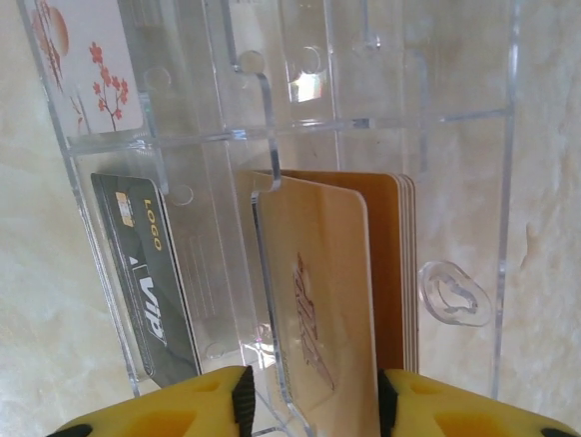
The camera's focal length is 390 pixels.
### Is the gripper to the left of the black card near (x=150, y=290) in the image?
No.

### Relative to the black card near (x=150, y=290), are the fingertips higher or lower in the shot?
Lower.

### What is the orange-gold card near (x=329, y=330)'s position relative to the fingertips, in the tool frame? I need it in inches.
0.1 inches to the right, 0.5 inches up, 0.2 inches forward.

